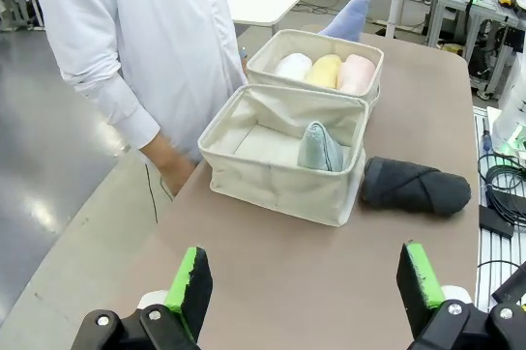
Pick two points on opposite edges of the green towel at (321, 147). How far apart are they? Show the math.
Actual size ≈ 7.2 cm
Opposite edges: (319, 170), (324, 126)
Apparent size = √((324 - 319)² + (170 - 126)²) = 44 px
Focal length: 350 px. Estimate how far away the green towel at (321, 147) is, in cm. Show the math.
Depth = focal length × actual size / apparent size = 350 × 7.2 / 44 = 57.3 cm
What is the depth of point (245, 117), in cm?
76.0
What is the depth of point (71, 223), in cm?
161.5
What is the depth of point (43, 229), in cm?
157.9
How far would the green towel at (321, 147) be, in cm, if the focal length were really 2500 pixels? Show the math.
Depth = focal length × actual size / apparent size = 2500 × 7.2 / 44 = 409.1 cm
